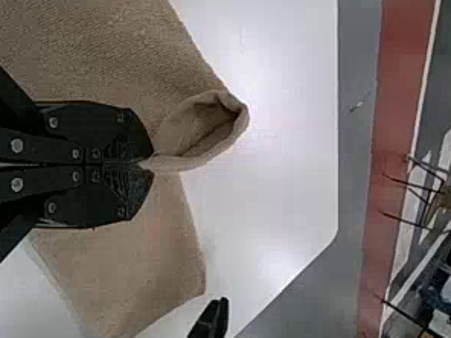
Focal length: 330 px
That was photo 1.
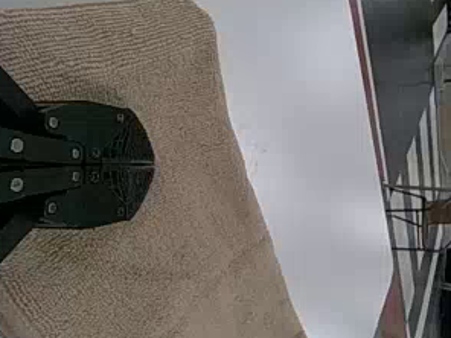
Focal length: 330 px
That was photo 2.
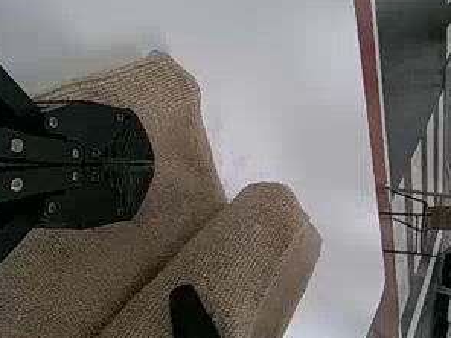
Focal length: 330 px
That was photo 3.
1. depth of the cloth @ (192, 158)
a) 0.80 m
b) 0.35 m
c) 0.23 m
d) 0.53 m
c
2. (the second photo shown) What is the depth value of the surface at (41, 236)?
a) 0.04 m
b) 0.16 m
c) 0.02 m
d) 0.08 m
b
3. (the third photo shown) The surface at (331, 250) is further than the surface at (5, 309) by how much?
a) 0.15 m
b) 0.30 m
b
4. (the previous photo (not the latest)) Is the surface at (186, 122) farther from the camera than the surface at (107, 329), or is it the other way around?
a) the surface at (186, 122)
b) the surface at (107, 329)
a
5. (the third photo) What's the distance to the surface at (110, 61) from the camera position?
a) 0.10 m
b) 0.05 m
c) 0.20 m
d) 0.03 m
c
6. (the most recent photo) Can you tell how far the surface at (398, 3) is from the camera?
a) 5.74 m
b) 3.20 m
b
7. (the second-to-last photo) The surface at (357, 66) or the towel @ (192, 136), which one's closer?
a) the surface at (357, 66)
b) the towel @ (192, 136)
b
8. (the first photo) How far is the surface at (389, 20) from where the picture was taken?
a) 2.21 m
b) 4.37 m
a
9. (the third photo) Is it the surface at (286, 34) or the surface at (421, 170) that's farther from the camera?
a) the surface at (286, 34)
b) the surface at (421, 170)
b
